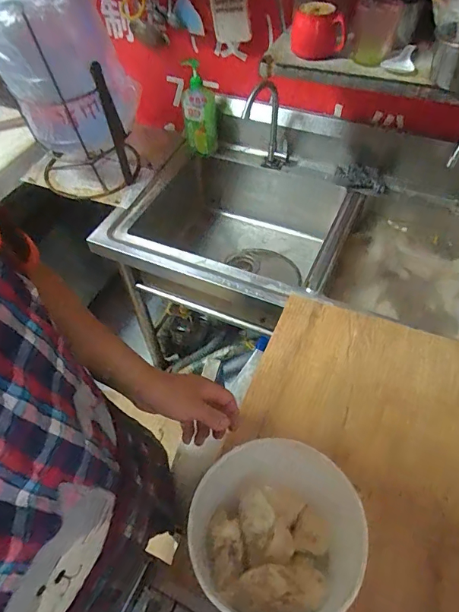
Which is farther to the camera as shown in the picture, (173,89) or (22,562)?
(173,89)

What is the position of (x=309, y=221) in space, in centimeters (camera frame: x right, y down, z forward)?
(24.2, -25.6, 129.2)

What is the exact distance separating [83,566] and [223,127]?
4.008 ft

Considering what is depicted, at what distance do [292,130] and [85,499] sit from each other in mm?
1121

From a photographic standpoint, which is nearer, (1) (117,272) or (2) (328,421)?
(2) (328,421)

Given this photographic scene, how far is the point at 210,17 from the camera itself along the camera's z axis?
1.091 m

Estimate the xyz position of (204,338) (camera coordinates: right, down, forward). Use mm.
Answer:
(-94, 122, 1620)

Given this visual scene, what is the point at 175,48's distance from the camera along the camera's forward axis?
1.225 meters

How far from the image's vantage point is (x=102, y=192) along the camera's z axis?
48.08 inches

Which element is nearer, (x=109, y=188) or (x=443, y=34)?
(x=443, y=34)

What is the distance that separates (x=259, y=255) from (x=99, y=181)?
520 millimetres

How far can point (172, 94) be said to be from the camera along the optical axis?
131.9cm

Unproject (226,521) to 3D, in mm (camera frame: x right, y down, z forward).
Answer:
(-4, 304, 603)

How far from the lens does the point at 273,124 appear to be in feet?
3.920

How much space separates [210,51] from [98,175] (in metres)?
0.466

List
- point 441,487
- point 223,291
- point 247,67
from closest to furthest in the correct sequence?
point 441,487 < point 223,291 < point 247,67

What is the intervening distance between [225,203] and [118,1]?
64.2cm

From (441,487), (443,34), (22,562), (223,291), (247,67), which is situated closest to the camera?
(22,562)

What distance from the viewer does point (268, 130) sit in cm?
122.3

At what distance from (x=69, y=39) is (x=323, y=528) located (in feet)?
3.457

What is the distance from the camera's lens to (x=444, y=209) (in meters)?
1.116

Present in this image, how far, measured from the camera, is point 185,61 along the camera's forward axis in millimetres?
1201

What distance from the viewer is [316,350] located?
859 millimetres
